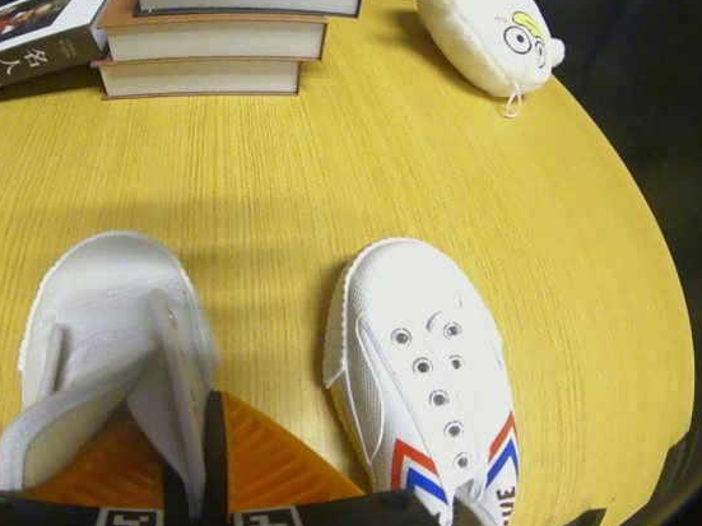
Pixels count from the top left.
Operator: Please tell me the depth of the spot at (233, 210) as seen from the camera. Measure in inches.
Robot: Close to 10.1 inches.
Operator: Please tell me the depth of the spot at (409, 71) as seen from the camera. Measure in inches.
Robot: Close to 15.4 inches.
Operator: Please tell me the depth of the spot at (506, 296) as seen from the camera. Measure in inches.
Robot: Close to 10.9 inches.
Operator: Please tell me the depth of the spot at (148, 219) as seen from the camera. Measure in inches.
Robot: Close to 9.3 inches.
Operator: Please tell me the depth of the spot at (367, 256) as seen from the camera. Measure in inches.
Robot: Close to 8.5 inches.
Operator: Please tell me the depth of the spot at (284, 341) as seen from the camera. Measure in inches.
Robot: Close to 8.7 inches.
